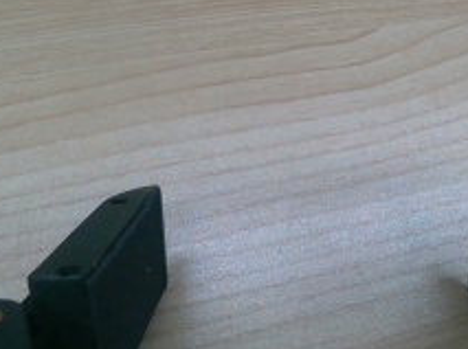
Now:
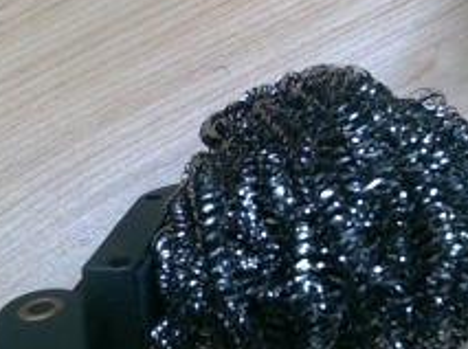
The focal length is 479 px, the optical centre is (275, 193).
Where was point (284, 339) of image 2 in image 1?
moved
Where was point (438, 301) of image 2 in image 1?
moved
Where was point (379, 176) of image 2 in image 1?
out of view
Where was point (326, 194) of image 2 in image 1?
out of view
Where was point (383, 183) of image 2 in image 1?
out of view
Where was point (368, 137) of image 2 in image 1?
out of view
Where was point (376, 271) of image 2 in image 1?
out of view
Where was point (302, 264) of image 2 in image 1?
out of view
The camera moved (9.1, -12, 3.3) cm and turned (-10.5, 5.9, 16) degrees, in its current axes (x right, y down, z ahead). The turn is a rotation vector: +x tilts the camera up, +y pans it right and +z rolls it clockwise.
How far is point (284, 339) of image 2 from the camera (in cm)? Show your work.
Match in image 1: it moved, so can't triangulate
Depth by eye ≈ 6.5 cm
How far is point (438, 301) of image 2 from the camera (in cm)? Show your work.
Match in image 1: it moved, so can't triangulate
Depth by eye ≈ 6.8 cm
